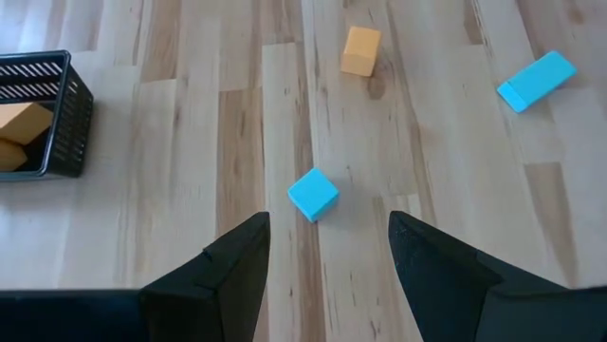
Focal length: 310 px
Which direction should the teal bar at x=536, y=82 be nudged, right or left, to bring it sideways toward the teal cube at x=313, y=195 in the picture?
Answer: Left
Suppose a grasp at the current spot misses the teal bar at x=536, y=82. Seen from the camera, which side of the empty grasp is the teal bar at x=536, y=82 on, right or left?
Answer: Right
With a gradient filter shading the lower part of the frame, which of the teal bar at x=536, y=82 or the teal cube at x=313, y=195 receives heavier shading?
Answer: The teal cube
